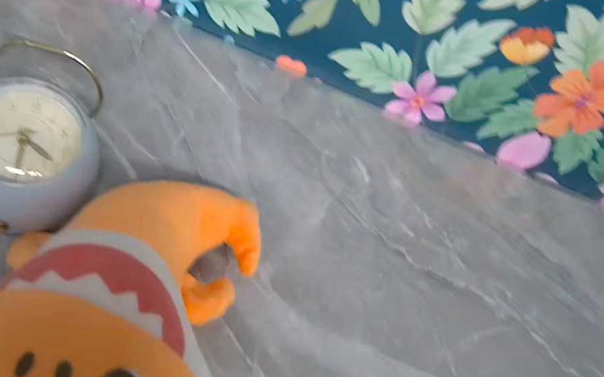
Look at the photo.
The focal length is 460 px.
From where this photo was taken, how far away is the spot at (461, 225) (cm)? 44 centimeters.
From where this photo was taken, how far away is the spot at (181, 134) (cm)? 35 centimeters.
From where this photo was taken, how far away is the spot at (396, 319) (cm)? 35 centimeters.
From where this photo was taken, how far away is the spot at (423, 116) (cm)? 51 centimeters.
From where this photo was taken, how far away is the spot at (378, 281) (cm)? 36 centimeters.
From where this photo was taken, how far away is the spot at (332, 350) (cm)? 31 centimeters.
